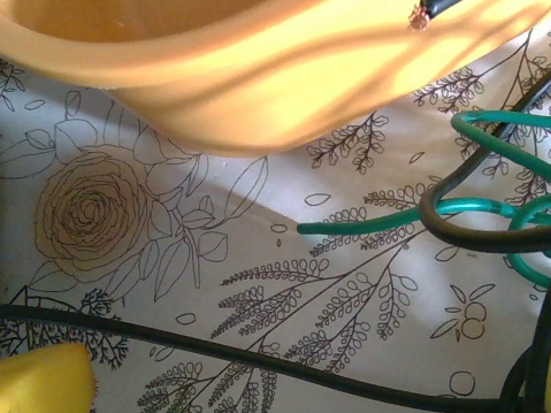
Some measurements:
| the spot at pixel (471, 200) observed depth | 110 mm |
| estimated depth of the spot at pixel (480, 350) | 102 mm |
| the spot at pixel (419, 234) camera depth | 114 mm |
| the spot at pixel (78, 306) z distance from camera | 130 mm |
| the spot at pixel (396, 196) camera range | 118 mm |
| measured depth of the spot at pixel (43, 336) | 130 mm |
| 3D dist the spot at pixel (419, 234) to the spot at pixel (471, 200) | 15 mm |
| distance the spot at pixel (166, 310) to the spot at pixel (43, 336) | 37 mm |
